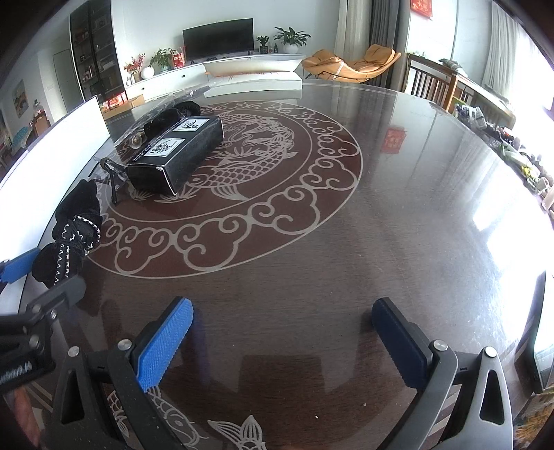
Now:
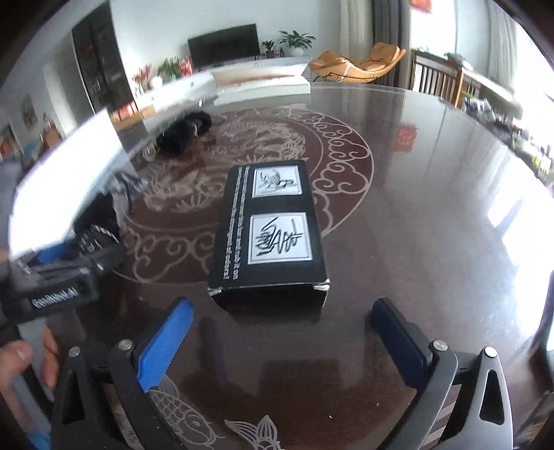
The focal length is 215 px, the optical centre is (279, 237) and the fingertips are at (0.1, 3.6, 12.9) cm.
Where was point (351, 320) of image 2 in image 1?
[339, 319]
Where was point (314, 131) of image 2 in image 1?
[303, 126]
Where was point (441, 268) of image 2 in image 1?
[428, 269]
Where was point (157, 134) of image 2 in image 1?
[145, 121]
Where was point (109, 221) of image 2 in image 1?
[92, 211]
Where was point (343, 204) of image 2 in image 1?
[331, 200]
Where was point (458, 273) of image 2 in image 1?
[445, 275]
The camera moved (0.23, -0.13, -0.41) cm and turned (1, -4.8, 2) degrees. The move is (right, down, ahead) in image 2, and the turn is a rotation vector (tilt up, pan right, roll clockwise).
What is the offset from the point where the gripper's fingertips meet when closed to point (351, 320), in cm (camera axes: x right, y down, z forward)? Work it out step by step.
In image 1: (339, 319)
Lens distortion: too large to triangulate
Estimated depth ≈ 11.3 cm
Right of the camera ≈ 4.2 cm
Down from the camera ≈ 4.8 cm
From the fingertips = (right, down, depth) - fingertips = (4.2, 4.8, 11.3) - (0.1, 3.6, 12.9) = (4.1, 1.2, -1.6) cm
If I closed now, would that point be between the fingertips? maybe
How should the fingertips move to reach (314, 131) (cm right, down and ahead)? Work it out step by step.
In image 1: (303, 126)
Lens distortion: too large to triangulate
Estimated depth ≈ 25.4 cm
Right of the camera ≈ 4.5 cm
Down from the camera ≈ -13.9 cm
From the fingertips = (right, down, depth) - fingertips = (4.5, -13.9, 25.4) - (0.1, 3.6, 12.9) = (4.4, -17.5, 12.5) cm
If I closed now, would that point be between the fingertips? no
